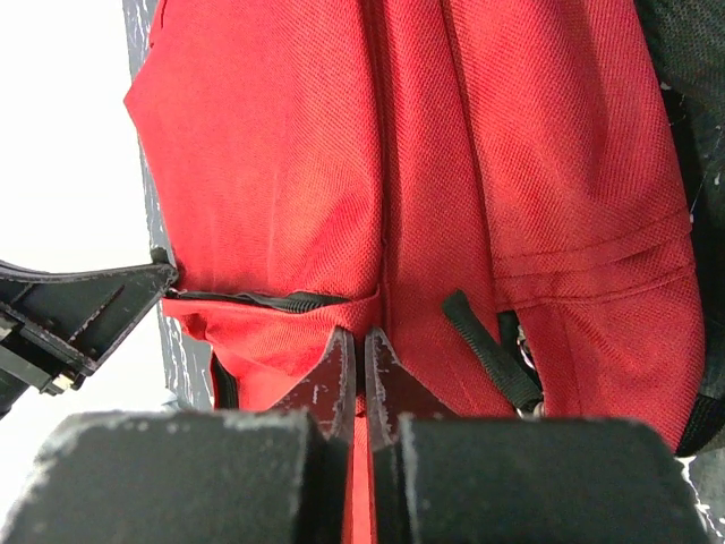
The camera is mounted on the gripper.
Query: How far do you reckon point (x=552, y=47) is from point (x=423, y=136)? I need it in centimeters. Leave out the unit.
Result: 4
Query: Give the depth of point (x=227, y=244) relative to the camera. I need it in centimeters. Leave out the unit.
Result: 23
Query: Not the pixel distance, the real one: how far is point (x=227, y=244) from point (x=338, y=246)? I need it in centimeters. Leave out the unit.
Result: 11
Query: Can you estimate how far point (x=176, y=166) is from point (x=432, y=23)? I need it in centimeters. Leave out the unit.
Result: 19
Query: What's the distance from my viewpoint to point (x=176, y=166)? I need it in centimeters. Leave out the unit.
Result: 26
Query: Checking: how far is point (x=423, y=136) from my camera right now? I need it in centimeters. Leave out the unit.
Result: 14
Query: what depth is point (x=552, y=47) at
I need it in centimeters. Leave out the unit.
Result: 12
